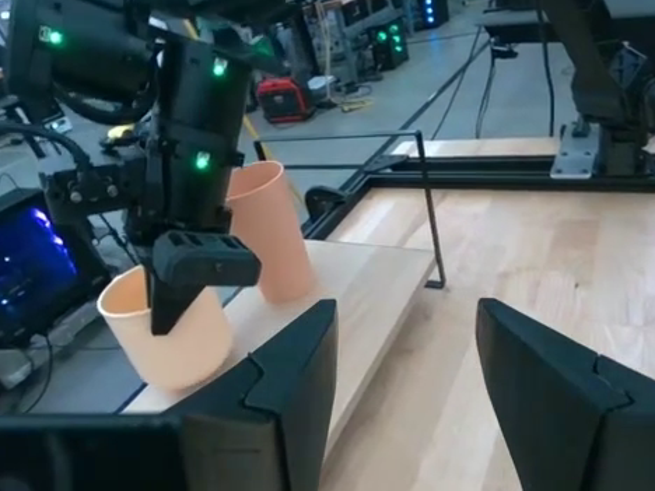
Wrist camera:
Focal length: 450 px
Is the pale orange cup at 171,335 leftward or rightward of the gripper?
left
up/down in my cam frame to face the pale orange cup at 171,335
down
